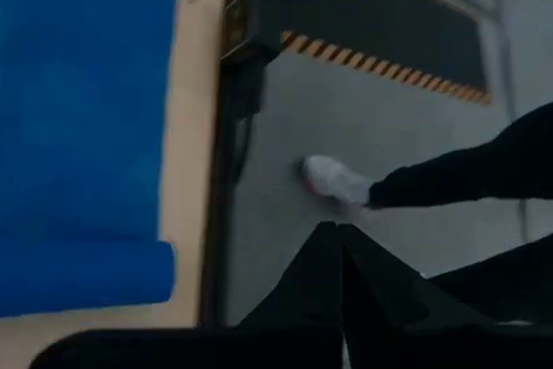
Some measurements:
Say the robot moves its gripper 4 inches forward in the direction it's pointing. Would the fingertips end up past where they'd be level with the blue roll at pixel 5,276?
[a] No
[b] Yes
b
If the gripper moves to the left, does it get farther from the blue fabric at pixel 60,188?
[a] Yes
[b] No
b
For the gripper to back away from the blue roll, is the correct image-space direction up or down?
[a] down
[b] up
b
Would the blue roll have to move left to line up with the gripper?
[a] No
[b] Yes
a
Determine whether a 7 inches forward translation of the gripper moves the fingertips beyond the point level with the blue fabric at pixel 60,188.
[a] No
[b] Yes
b
